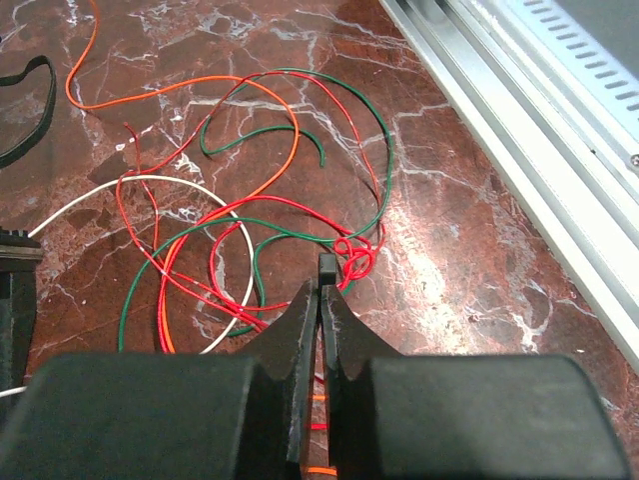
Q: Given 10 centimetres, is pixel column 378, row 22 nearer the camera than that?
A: no
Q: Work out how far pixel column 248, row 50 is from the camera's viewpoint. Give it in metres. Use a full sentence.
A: Pixel column 248, row 50 lies at roughly 0.287 metres from the camera.
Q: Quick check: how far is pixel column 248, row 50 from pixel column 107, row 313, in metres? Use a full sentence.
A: From pixel column 248, row 50 to pixel column 107, row 313 it is 0.207 metres.
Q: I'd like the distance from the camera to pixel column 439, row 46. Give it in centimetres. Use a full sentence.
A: The distance from the camera to pixel column 439, row 46 is 28.7 centimetres.
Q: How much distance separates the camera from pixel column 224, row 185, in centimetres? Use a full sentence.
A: From where the picture was taken, pixel column 224, row 185 is about 23.0 centimetres away.
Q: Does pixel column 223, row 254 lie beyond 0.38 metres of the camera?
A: no
